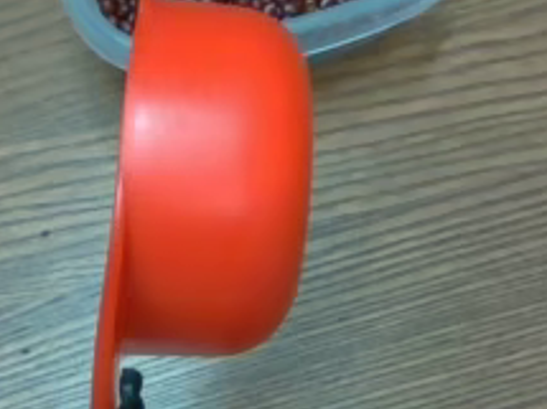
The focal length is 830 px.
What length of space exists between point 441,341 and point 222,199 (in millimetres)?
258

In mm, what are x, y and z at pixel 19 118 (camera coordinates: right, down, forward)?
(-117, -40, 366)

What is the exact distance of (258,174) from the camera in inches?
4.48

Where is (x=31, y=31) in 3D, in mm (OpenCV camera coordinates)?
(-115, -83, 380)

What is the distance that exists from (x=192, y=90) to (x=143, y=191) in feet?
0.05

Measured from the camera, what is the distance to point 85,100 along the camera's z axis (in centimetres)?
37.1

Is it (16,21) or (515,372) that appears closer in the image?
(515,372)

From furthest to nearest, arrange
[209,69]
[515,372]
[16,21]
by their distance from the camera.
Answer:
1. [16,21]
2. [515,372]
3. [209,69]

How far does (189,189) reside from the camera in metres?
0.11

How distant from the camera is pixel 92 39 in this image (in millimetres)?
304

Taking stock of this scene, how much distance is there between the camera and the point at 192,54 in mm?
118

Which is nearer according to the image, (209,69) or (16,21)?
(209,69)

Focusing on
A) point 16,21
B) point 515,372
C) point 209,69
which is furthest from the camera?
point 16,21

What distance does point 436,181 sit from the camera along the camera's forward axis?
1.229ft

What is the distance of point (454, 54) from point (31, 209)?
8.03 inches

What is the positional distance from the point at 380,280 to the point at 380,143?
2.43 inches

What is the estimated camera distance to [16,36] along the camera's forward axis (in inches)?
14.88

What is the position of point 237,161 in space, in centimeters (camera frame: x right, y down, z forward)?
(-0.5, -0.6, 11.3)

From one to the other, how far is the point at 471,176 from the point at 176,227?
0.927 feet

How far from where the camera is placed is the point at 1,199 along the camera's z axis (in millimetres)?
353

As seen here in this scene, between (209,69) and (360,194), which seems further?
(360,194)

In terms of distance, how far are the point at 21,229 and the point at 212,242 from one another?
258 mm

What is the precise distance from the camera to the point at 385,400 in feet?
1.13
